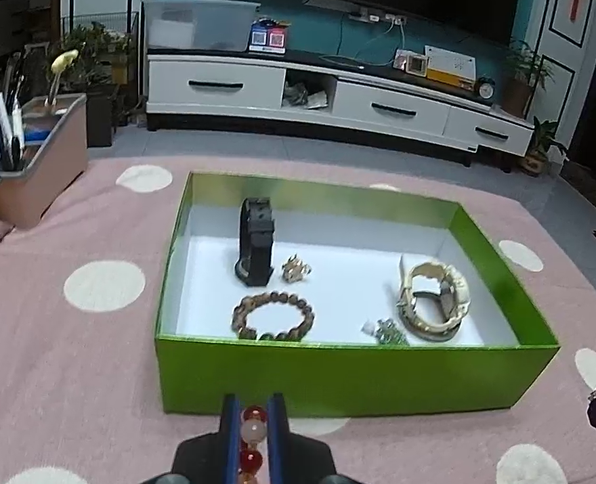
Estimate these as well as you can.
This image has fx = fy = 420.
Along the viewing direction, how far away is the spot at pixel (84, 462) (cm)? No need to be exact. 20 centimeters
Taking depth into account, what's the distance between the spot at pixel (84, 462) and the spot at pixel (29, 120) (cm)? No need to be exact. 41 centimeters
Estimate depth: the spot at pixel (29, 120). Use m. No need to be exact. 0.42 meters
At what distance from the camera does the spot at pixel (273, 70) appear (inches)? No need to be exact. 69 inches
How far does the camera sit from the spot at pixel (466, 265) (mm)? 396 millimeters
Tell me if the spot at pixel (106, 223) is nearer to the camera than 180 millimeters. no
